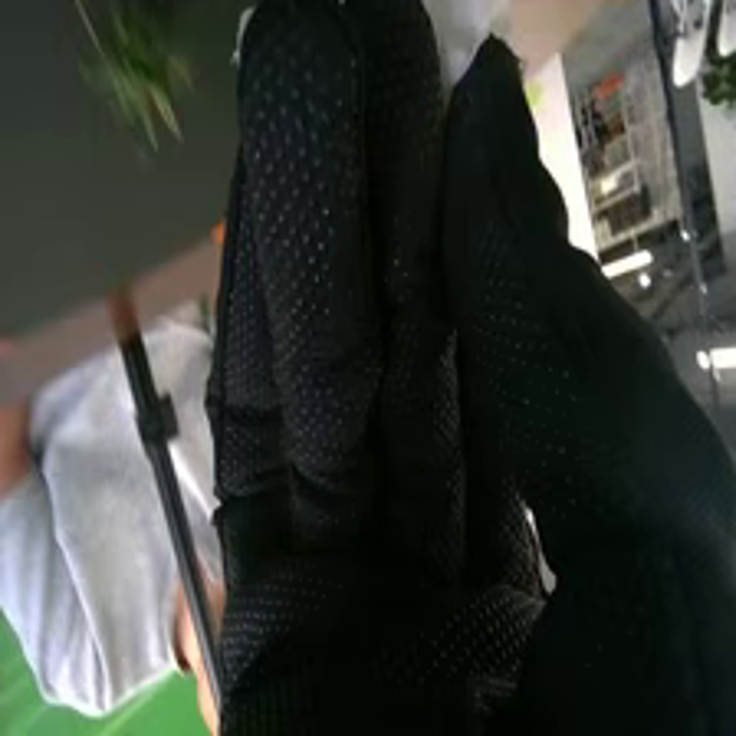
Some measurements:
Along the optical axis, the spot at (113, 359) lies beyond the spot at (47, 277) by 43.0 cm.
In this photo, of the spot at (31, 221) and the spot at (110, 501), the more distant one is the spot at (110, 501).
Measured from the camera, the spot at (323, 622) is 7.5 cm away.
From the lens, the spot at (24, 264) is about 18.9 cm away.
